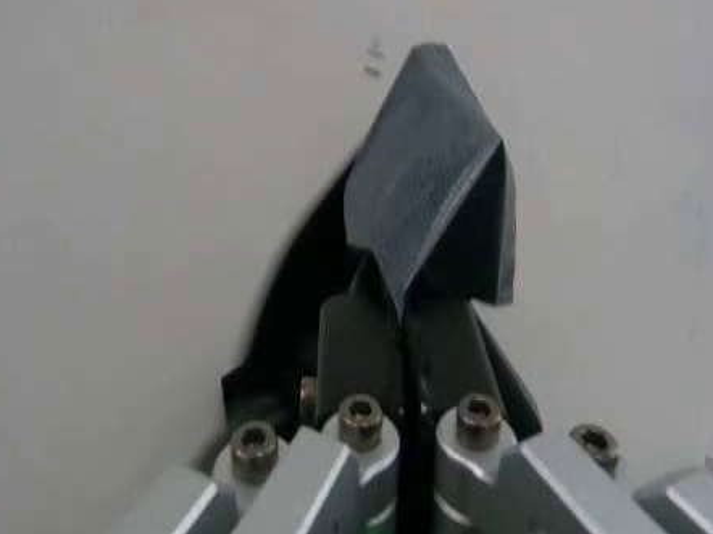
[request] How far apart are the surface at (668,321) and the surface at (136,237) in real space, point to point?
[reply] 61.4 centimetres.
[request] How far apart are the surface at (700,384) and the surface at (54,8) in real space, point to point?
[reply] 77.3 centimetres.
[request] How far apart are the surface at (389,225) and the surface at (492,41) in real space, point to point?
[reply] 43.0 centimetres.
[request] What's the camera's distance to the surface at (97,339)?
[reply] 36.8 centimetres.
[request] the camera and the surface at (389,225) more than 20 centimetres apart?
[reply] No.
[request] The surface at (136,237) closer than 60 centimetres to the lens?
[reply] Yes.
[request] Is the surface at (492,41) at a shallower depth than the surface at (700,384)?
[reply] Yes.
